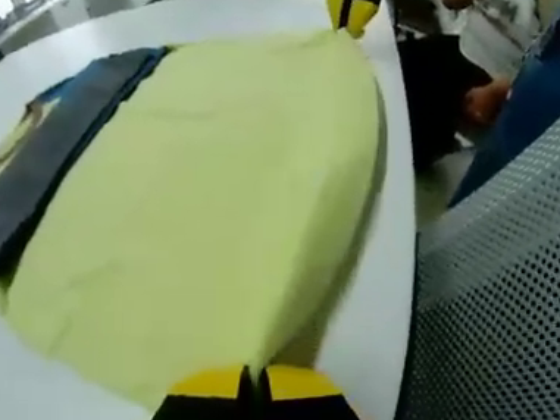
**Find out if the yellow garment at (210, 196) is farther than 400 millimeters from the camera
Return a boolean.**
false

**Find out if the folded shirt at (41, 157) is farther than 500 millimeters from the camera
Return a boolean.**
false

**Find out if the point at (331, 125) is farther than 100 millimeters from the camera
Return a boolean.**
true

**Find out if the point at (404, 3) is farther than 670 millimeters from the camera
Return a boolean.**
true

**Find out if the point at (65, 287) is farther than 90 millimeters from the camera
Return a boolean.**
true

